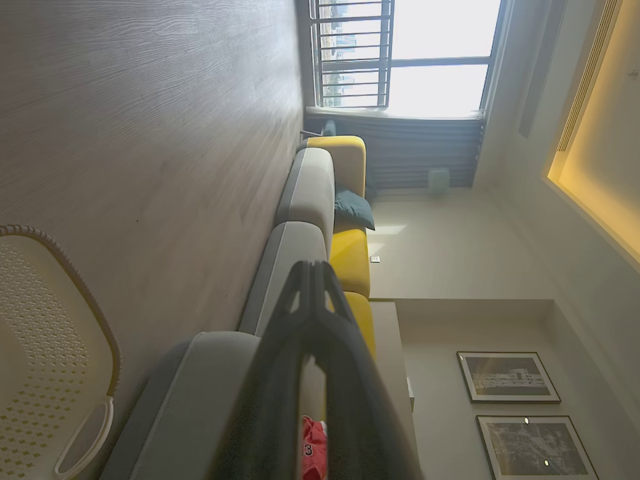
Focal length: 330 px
pixel x=161, y=356 depth value	0.86 metres
pixel x=361, y=91 z distance from camera	3.60 metres
deeper of pixel x=521, y=73 and pixel x=601, y=460	Pixel x=521, y=73
